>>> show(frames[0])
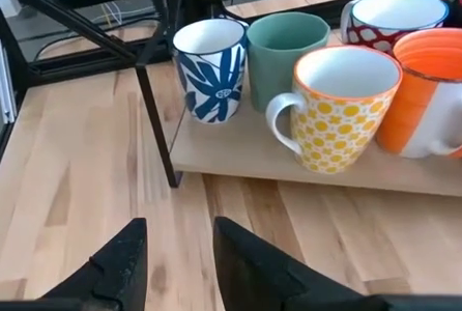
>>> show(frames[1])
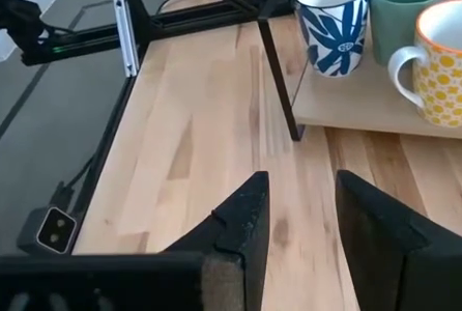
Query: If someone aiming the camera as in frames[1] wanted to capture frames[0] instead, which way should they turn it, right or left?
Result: right
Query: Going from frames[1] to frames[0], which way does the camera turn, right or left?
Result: right
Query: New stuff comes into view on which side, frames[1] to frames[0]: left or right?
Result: right
